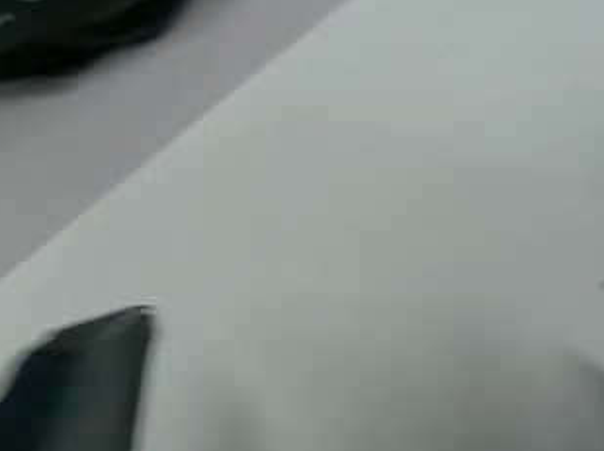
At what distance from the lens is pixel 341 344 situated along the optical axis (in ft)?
0.453

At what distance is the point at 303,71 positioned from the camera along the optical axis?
0.201 meters

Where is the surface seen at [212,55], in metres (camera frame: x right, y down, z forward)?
(-0.025, -0.047, 0.223)

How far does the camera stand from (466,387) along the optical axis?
0.126 m

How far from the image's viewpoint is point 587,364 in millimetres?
122

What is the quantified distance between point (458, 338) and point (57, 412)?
3.13 inches

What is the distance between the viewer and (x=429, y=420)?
0.407 feet

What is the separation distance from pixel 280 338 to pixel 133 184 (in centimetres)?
6.9

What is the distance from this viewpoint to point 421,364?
5.18 inches

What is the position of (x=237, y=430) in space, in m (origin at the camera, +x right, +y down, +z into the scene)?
(-0.011, 0.035, 0.129)

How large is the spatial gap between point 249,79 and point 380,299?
8.9cm

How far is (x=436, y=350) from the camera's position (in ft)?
0.435

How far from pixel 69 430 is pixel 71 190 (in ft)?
0.449

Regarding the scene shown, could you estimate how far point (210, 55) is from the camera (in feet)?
0.734

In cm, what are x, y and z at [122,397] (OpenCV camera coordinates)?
(-2.2, 2.1, 9.4)

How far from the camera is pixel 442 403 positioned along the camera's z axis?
12.6 centimetres

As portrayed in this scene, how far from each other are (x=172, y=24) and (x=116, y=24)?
17 mm
